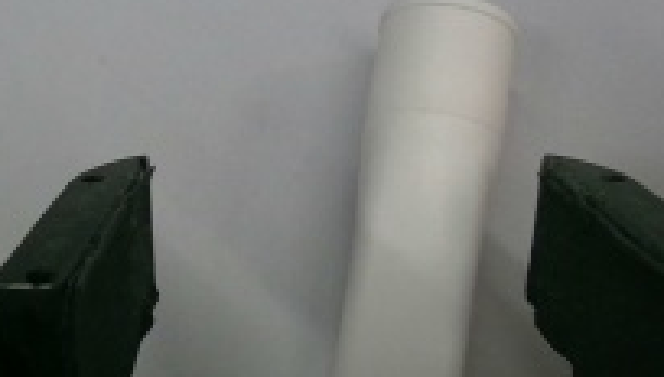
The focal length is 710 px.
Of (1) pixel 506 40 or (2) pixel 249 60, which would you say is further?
(2) pixel 249 60

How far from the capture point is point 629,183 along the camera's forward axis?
0.299 feet

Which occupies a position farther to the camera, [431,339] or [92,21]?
[92,21]

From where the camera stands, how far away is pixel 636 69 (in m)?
0.14

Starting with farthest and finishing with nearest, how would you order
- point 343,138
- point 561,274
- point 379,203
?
point 343,138 → point 379,203 → point 561,274

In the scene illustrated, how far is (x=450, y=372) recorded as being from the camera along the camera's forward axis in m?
0.11

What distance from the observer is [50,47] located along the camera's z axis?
0.469 feet

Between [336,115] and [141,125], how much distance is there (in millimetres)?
39

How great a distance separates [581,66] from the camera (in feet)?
0.47

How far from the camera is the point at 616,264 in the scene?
81 mm

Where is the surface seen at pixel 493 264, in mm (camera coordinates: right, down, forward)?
(29, 14, 131)

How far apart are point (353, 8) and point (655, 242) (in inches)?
3.39

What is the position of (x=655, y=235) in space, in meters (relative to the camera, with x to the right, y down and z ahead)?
(0.034, 0.005, 0.078)

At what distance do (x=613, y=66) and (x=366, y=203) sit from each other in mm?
62

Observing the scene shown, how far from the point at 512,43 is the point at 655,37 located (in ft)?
0.13

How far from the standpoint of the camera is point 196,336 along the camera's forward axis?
0.13 m

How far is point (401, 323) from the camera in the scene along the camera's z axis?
0.11 meters

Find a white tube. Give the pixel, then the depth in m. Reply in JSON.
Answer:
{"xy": [424, 258], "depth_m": 0.111}
